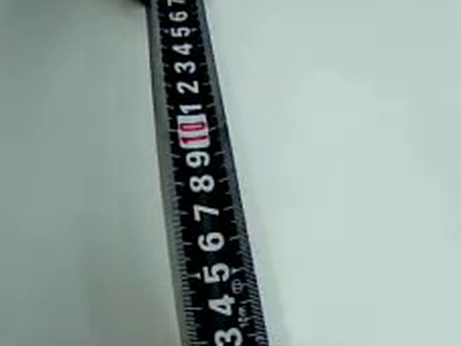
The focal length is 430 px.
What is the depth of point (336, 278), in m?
0.141
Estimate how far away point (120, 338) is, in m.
0.137
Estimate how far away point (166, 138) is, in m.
0.143
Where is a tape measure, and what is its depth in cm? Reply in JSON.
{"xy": [221, 314], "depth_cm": 12.2}
